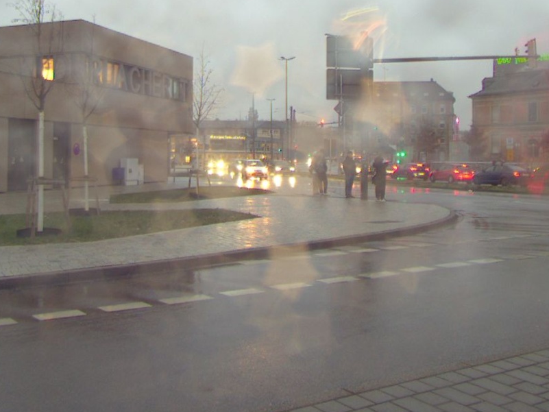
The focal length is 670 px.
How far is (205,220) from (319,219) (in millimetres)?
2468

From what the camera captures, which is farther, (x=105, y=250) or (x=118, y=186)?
(x=118, y=186)

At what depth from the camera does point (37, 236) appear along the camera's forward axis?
1153 cm

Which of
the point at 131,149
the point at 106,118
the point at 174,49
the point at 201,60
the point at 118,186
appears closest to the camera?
the point at 201,60

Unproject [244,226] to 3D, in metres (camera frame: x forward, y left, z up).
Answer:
(13.19, 0.61, -0.38)

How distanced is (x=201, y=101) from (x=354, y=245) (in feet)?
53.0

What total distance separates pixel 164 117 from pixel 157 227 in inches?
1043

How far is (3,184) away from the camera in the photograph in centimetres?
2518

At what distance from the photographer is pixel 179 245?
10.2 metres

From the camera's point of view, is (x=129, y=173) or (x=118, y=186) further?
(x=129, y=173)

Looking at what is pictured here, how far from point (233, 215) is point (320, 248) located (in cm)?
538

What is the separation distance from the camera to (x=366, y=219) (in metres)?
15.0

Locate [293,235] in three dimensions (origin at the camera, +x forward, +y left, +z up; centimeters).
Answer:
(1148, -28, -46)

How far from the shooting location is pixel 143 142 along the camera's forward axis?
3639 centimetres

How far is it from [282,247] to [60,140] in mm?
21209

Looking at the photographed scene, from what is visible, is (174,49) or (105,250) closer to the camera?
(105,250)

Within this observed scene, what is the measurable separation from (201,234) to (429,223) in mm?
5426

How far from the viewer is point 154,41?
37.0 meters

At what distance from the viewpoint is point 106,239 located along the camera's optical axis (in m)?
11.0

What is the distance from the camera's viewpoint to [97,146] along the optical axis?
31.9 meters

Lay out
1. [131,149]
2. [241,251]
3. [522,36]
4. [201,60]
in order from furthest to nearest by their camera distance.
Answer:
[131,149] → [522,36] → [201,60] → [241,251]

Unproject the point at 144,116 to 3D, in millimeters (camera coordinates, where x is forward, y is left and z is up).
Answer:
(36280, 7170, 4687)

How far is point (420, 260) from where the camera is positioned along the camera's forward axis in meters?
9.54
